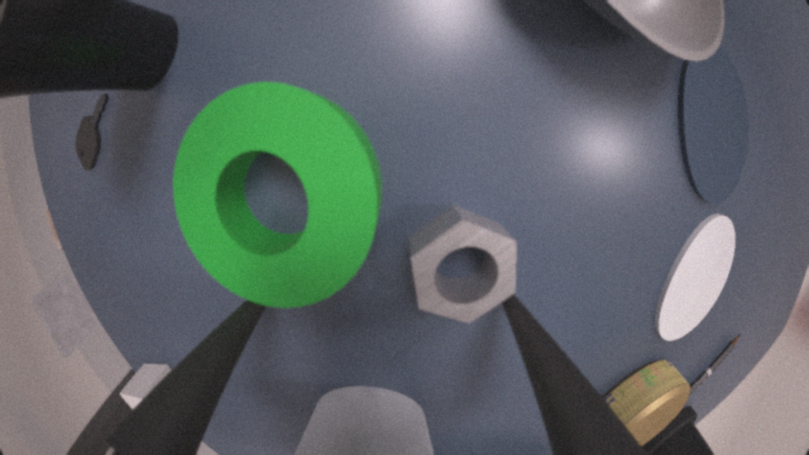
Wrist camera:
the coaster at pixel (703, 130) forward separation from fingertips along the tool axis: 0.4 inches
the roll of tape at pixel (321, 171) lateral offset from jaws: Left: 0.6 inches
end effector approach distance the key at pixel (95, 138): 0.3 inches
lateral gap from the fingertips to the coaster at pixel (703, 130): Right: 6.0 inches
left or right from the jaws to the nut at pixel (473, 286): Right
